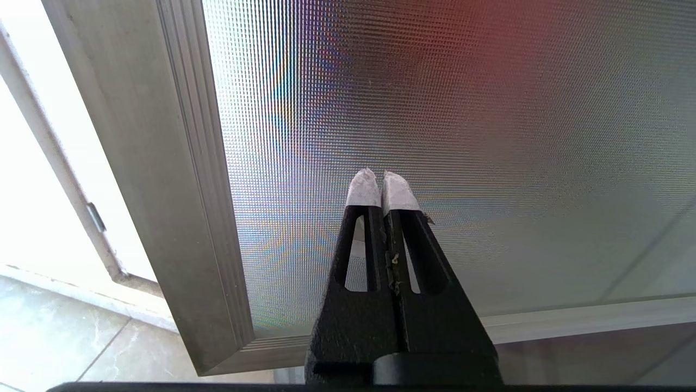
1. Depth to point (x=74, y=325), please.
roughly 1.157 m
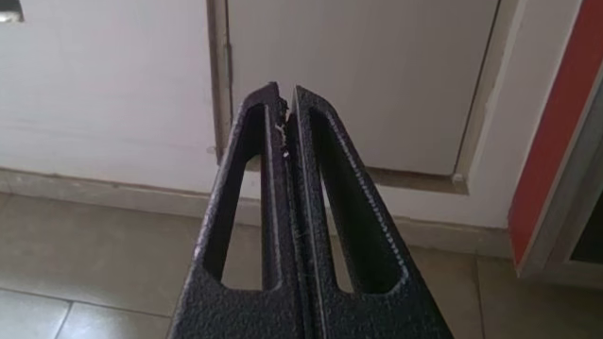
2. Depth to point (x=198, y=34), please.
roughly 1.193 m
